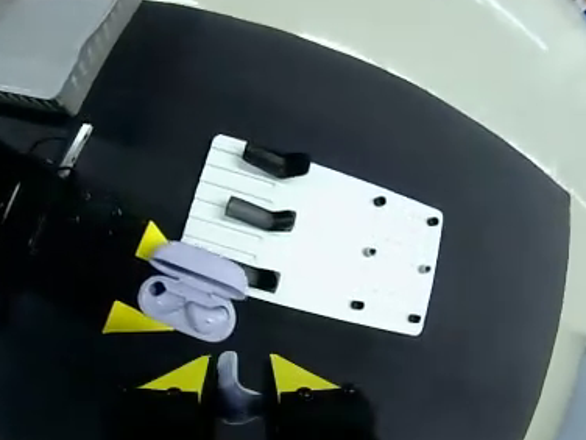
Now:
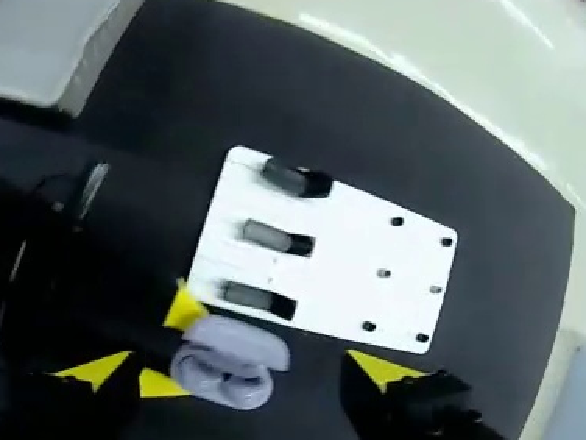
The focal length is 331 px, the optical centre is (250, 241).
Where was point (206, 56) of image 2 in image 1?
[193, 58]
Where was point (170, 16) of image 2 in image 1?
[162, 26]
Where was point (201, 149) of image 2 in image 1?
[189, 138]
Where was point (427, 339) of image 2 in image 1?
[420, 320]
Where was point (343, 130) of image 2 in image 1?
[322, 118]
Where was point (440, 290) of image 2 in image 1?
[429, 270]
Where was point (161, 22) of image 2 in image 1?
[153, 32]
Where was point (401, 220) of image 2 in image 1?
[383, 200]
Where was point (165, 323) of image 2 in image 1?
[136, 254]
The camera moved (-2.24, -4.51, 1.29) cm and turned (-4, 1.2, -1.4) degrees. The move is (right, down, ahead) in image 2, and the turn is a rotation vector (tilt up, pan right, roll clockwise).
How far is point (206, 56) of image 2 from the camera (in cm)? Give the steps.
In image 1: (193, 58)
Lens distortion: too large to triangulate
Depth by eye ≈ 33.1 cm
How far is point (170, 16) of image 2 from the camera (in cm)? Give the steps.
In image 1: (162, 26)
Lens distortion: too large to triangulate
Depth by eye ≈ 32.7 cm
